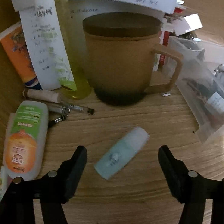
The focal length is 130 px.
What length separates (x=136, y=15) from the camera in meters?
0.130

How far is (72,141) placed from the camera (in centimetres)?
16.0

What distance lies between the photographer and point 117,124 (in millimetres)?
171

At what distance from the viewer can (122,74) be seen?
0.140 meters

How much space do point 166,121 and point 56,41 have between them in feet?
0.563

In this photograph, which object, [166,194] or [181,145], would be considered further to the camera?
[181,145]

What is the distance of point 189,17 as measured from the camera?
0.573ft

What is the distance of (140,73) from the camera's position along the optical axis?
14.1cm

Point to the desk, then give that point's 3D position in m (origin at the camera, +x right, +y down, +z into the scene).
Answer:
(122, 211), at (0.009, 0.102, 0.107)

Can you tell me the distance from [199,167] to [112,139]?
0.117m

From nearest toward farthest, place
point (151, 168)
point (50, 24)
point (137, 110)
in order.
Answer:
point (50, 24)
point (151, 168)
point (137, 110)

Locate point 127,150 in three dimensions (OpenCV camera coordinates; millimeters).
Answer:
(16, 41, 135)

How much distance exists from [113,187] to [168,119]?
11.7cm

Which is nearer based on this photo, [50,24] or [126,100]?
[50,24]

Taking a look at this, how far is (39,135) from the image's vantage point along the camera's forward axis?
5.64 inches

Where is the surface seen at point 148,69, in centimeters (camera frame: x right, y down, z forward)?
(4.1, -5.0, 14.2)

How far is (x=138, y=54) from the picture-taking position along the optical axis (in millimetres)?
119

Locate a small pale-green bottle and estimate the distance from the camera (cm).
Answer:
[121,153], 13.3 cm

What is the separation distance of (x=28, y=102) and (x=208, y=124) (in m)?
0.238
